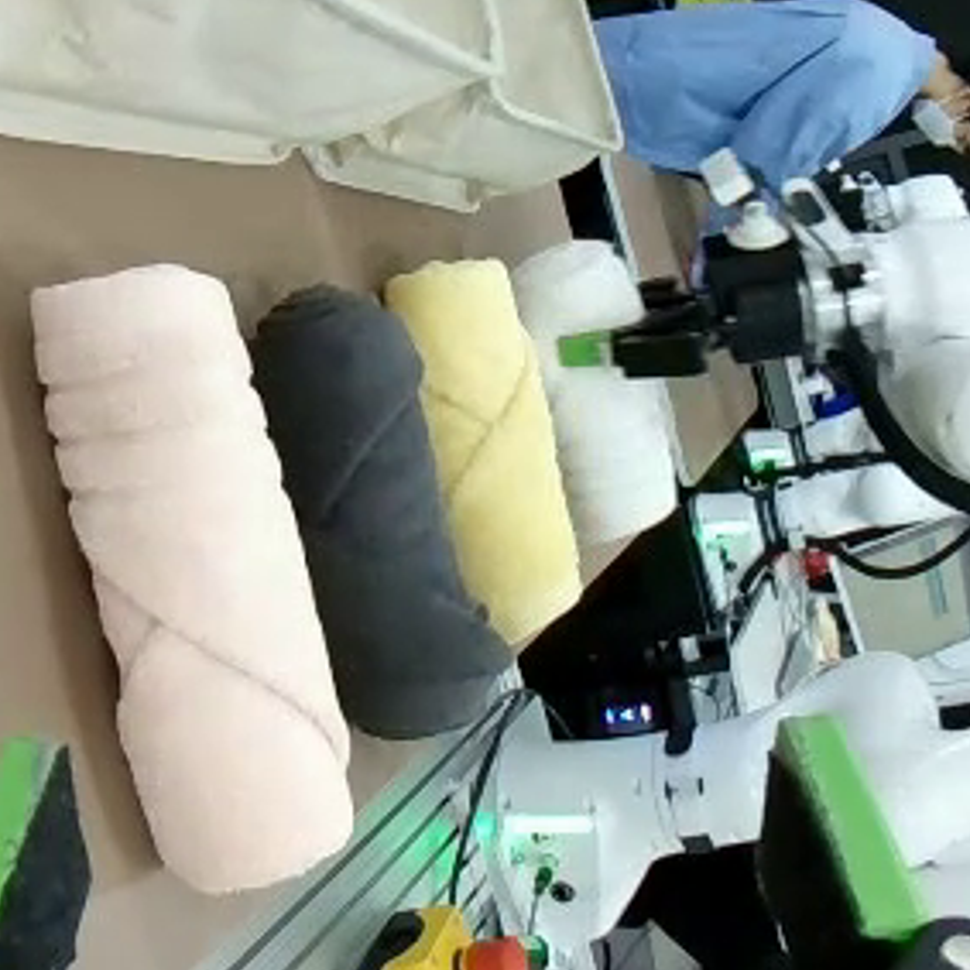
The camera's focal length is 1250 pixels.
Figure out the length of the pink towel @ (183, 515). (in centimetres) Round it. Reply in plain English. I make the pink towel @ (183, 515) about 21cm.
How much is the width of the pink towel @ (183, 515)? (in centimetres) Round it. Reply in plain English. My estimate is 7cm.
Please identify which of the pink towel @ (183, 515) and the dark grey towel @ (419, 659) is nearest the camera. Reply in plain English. Closer: the pink towel
